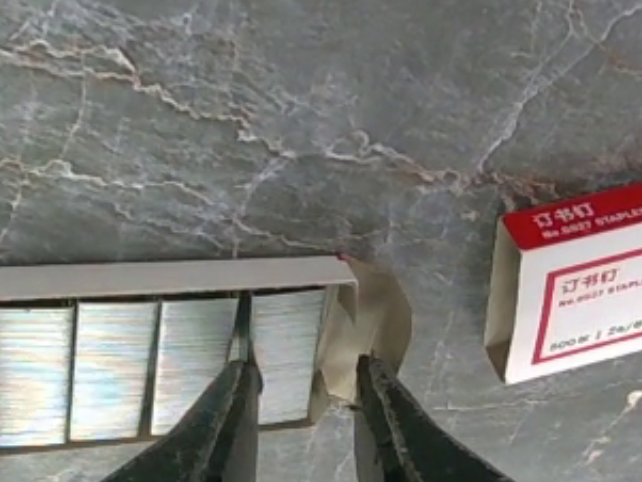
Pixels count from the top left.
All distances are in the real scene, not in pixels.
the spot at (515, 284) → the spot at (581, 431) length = 83 mm.
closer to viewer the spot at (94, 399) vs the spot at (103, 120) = The spot at (103, 120).
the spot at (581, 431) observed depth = 209 mm.
